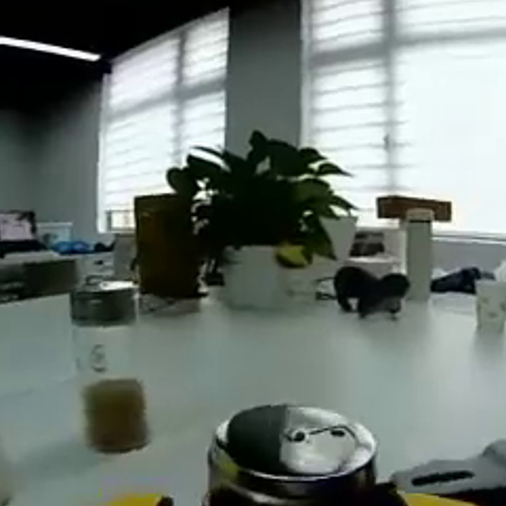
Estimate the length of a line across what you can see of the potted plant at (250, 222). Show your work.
True size ≈ 30.0 cm
Endpoints: (197, 245), (333, 188)
Apparent size = √((333 − 197)² + (245 − 188)²) = 147 px
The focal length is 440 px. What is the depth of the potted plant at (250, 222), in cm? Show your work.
Distance = focal length × true size / apparent size = 440 × 30.0 / 147 = 89.8 cm
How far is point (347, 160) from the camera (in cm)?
250.6
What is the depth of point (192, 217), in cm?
94.7
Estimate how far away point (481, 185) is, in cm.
209.7
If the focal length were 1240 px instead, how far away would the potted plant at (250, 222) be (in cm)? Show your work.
Distance = focal length × true size / apparent size = 1240 × 30.0 / 147 = 253.1 cm
